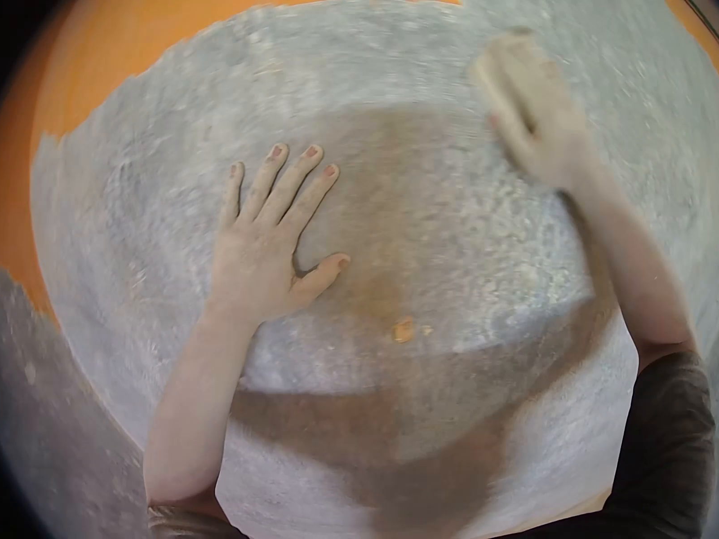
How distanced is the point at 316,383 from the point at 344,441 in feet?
0.442

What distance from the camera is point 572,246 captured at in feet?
0.828

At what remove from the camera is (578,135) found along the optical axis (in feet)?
0.563

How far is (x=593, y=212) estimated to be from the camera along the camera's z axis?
180mm

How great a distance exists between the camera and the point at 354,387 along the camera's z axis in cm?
32.6

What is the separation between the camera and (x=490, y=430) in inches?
14.31

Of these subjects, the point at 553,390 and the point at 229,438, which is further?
the point at 229,438

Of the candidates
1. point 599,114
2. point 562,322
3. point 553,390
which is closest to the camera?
point 599,114

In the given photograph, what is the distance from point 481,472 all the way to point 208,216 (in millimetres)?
658

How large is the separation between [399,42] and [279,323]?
314mm

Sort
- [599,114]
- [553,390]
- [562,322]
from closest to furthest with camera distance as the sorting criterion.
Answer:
[599,114]
[562,322]
[553,390]

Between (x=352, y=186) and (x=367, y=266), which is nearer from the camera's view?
(x=352, y=186)

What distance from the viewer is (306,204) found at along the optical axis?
230 millimetres

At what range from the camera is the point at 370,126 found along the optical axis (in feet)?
0.724

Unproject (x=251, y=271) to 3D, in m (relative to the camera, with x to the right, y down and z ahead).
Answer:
(-0.095, 0.002, 0.229)

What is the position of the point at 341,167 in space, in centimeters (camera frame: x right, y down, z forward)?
(-1.7, -9.0, 23.4)

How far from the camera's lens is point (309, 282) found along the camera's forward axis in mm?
248

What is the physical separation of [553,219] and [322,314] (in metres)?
0.271

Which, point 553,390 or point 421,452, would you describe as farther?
point 421,452

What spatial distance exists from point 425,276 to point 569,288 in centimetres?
19.4

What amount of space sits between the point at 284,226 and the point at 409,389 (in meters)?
0.247

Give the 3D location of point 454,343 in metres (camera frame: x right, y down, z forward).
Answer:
(0.109, 0.085, 0.298)

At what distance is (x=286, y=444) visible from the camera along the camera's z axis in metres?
0.379
